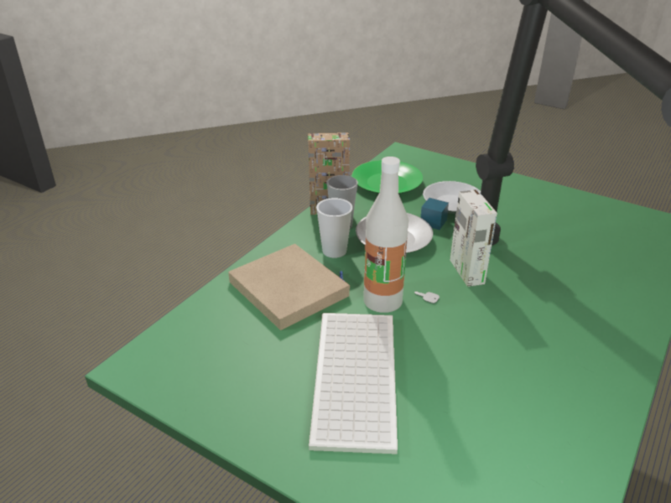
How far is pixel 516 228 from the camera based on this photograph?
143.5 centimetres

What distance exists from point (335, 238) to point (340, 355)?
0.310 meters

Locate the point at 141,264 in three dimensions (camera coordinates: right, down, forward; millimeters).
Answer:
(-815, 55, 2619)

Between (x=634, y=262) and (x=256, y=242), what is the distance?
1738mm

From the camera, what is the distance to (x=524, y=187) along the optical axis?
1.595 metres

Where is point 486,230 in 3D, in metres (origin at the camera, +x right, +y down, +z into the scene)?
(0.288, -0.039, 1.185)

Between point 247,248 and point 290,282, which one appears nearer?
point 290,282

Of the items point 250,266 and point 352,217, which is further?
point 352,217

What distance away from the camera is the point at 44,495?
5.658 feet

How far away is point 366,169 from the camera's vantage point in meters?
1.644

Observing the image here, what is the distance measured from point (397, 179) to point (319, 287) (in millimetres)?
277

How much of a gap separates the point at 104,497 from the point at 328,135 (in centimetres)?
117.0

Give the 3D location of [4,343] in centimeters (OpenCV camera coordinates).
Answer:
(-118.0, 32.7, 222.4)

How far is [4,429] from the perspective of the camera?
6.264ft

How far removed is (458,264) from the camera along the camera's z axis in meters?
1.286

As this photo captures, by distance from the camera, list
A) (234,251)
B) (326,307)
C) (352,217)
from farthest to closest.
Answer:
(234,251), (352,217), (326,307)

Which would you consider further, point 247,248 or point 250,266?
point 247,248

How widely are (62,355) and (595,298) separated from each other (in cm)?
176.3

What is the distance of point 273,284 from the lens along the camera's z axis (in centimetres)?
121.5

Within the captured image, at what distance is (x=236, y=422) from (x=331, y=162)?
0.654m

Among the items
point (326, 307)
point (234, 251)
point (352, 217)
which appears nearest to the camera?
point (326, 307)

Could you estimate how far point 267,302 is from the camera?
117.1 cm

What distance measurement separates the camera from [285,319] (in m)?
1.142
